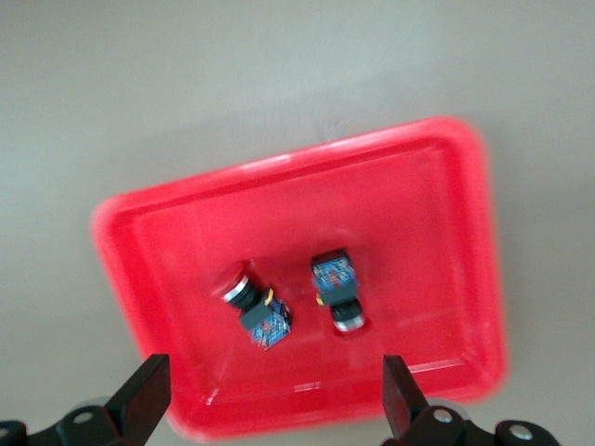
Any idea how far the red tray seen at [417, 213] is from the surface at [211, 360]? 26 centimeters
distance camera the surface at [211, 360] 38 centimeters
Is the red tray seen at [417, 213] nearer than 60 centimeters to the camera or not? Yes
